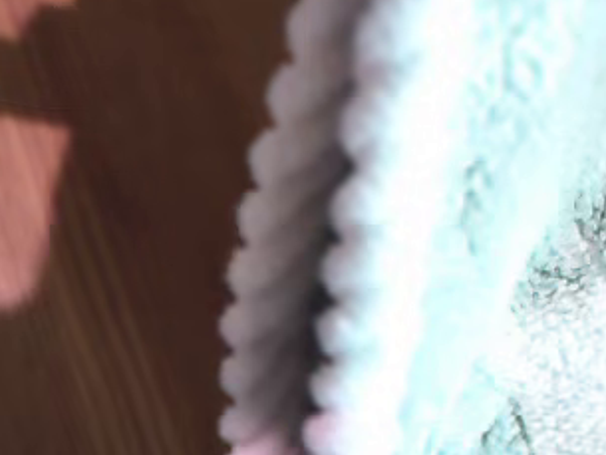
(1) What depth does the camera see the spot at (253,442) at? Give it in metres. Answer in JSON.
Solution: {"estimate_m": 0.092}
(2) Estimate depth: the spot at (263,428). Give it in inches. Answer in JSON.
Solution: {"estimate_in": 3.6}
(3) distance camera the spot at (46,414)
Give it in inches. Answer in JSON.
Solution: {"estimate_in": 5.8}
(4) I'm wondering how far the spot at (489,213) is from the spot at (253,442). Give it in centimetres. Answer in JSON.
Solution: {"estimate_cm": 7.5}
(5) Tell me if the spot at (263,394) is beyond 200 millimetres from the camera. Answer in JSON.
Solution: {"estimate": false}
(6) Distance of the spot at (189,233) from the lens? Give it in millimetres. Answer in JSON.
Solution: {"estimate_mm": 166}
